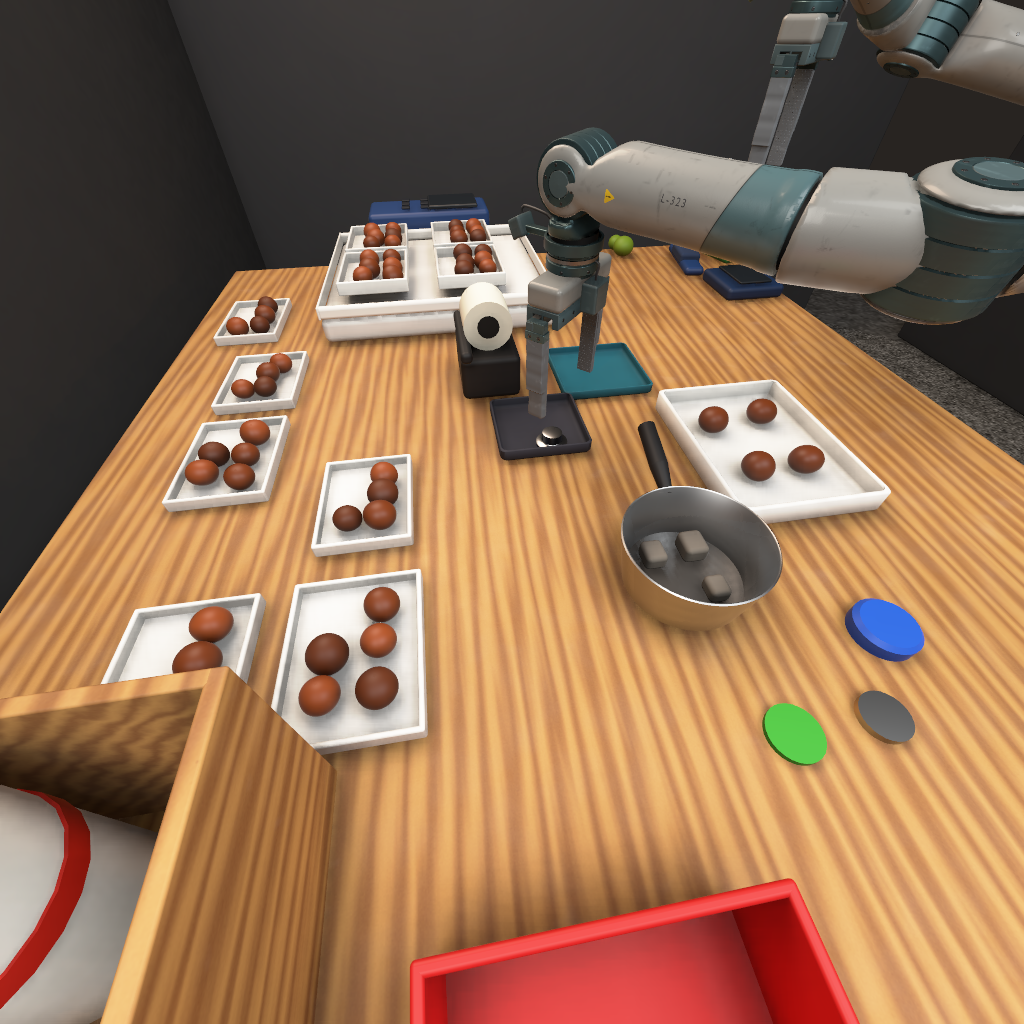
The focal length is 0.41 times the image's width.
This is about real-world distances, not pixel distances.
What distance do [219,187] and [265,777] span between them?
1.825 m

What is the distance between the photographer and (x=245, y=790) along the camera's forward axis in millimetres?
249

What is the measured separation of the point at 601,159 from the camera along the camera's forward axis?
0.440 m

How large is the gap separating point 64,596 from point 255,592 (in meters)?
0.218

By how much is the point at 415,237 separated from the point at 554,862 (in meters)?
1.366

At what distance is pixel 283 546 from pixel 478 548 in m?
0.245

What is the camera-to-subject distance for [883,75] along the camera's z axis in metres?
1.625

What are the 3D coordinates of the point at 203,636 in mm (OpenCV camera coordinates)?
(-308, 124, 456)

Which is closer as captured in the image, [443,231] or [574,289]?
[574,289]

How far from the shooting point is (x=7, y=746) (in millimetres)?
252

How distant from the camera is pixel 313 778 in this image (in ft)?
1.130

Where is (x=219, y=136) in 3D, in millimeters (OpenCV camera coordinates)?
(-938, -1204, 1467)

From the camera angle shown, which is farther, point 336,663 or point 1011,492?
point 1011,492

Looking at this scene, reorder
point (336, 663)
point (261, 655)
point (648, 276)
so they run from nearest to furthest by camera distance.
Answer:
point (336, 663) < point (261, 655) < point (648, 276)

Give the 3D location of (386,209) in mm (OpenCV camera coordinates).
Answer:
(-336, -810, 1224)

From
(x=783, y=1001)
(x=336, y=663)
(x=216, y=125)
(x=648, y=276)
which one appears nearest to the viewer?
(x=783, y=1001)

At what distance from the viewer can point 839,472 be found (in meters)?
0.651

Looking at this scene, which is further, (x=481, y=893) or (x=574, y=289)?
(x=574, y=289)

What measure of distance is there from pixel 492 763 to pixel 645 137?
6.764 feet

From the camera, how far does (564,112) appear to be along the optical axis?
1559 mm

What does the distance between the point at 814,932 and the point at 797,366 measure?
88.5 cm

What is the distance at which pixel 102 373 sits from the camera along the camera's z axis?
85.5 centimetres

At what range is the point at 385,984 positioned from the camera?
31.1cm
